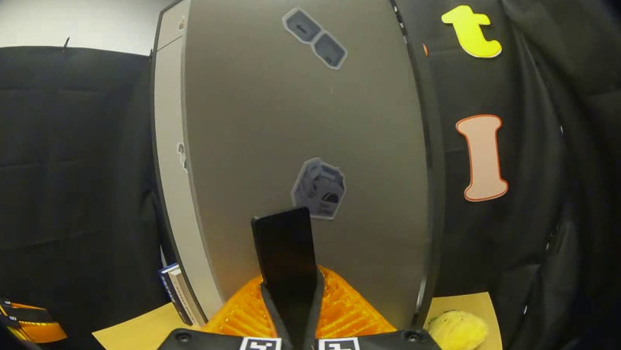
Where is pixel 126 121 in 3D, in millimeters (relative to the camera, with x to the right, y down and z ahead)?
(-987, -321, 1013)

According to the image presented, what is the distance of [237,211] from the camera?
0.127 meters

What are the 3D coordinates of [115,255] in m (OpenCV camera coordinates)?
(-1.132, 0.554, 1.025)

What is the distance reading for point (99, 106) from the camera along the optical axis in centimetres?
97.7

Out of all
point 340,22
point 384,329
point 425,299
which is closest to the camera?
point 384,329

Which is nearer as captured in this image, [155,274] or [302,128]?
[302,128]

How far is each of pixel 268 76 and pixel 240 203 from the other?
87 mm

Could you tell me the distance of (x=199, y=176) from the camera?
0.114 metres

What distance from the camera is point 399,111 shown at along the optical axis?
225 millimetres

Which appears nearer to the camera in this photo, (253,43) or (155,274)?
(253,43)

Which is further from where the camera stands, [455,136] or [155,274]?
[155,274]

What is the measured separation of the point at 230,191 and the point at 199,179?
1.8 centimetres

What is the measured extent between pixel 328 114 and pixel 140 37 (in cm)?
244.6

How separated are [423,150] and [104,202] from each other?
1.490m

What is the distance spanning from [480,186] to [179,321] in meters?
1.197

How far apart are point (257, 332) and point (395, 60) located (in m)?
0.280

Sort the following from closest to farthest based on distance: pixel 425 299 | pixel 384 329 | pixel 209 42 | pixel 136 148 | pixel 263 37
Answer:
pixel 384 329 < pixel 209 42 < pixel 263 37 < pixel 425 299 < pixel 136 148

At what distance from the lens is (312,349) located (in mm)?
65

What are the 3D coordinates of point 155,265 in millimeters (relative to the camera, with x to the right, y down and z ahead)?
(-857, 585, 1082)

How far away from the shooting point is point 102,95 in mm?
977

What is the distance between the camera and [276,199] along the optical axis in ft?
0.468

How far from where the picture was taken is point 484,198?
681mm

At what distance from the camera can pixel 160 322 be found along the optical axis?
2.040ft
